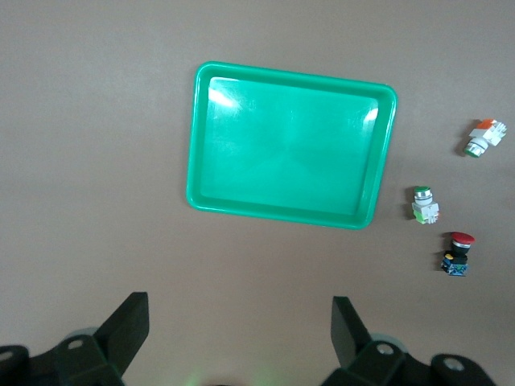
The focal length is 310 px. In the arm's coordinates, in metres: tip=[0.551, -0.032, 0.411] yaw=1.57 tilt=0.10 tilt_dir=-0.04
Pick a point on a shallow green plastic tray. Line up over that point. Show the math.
Shallow green plastic tray: pixel (288, 146)
Where the gripper would land: (255, 188)
Error right in the image ≈ 0.061 m
Error up in the image ≈ 0.075 m
Image right, in the arm's axes = (cos(yaw), sin(yaw)) = (cos(1.57), sin(1.57)) = (0.001, 1.000)
Image up, in the arm's axes = (-sin(yaw), cos(yaw)) = (-1.000, 0.001)
Move = error right × image right + error up × image up = 0.061 × (0.001, 1.000) + 0.075 × (-1.000, 0.001) = (-0.075, 0.061) m
Goal = tip + move = (0.551, -0.032) + (-0.075, 0.061) = (0.476, 0.029) m
Length of the move = √((-0.075)² + 0.061²) = 0.097 m
Lined up before moving (within 0.02 m)? 0.097 ≥ 0.02, so no
